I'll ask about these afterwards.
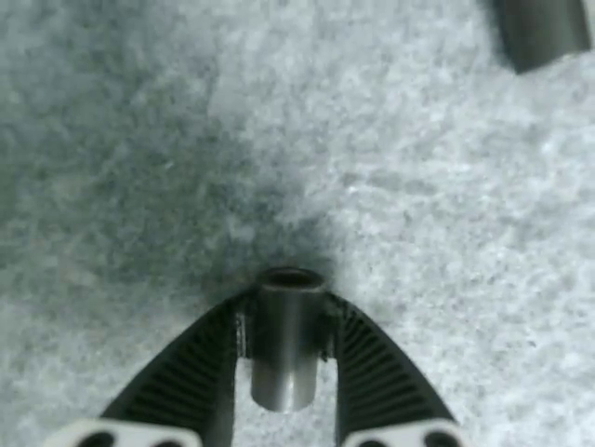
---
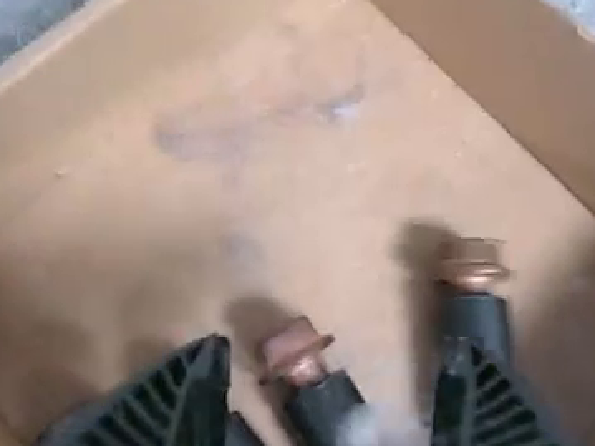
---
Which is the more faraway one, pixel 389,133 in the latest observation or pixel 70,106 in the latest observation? Pixel 389,133 in the latest observation
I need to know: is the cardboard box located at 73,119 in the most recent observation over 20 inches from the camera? No
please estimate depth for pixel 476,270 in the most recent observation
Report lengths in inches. 7.5 inches
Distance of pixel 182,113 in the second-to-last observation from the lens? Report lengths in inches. 4.3 inches
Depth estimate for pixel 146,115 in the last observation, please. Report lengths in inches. 7.9 inches
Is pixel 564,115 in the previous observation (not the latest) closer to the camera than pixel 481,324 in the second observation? Yes
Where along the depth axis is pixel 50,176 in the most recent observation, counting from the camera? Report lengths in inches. 7.5 inches
